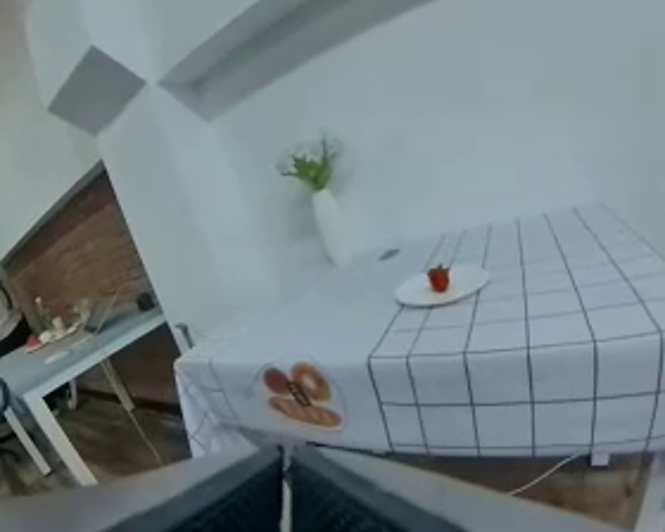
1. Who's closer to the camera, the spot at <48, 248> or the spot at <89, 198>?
spot at <89, 198>
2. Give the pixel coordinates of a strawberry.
<438, 276>
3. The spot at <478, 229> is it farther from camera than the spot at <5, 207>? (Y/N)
N
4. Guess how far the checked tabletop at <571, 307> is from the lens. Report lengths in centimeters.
37.7
